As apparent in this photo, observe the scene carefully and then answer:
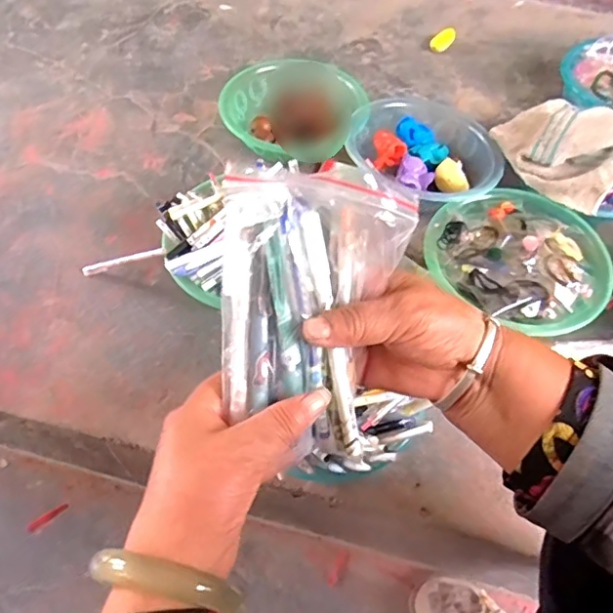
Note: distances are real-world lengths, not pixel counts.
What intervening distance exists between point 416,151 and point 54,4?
88.1cm

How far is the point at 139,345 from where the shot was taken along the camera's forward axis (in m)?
0.73

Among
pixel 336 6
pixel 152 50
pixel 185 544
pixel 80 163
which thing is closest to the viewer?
pixel 185 544

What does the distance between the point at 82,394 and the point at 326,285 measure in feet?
1.56

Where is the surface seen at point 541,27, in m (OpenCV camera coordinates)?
(0.524, -0.622, 1.232)

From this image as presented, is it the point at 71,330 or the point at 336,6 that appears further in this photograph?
the point at 336,6

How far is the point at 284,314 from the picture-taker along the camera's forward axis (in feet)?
0.98

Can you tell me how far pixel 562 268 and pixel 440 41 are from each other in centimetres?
63.9

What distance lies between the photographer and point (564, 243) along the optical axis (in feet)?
2.43

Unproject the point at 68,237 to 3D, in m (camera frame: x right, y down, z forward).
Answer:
(-0.358, -0.104, 0.831)

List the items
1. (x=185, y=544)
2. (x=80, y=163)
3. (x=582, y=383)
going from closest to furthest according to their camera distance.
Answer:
1. (x=185, y=544)
2. (x=582, y=383)
3. (x=80, y=163)

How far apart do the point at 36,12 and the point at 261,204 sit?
1.19 metres

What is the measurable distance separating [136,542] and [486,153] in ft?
2.60

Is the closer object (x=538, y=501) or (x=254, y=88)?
(x=538, y=501)

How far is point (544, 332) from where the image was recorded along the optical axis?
683 mm

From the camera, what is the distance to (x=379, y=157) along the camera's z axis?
2.879ft

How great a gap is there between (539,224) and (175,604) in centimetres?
67.3

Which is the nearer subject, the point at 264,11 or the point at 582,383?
the point at 582,383

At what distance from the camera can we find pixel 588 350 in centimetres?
71.6

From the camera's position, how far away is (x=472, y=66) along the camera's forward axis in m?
1.12

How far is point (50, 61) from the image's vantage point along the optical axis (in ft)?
3.53

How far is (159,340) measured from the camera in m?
0.72

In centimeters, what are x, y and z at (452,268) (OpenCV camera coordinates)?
(19.4, -5.0, 73.3)
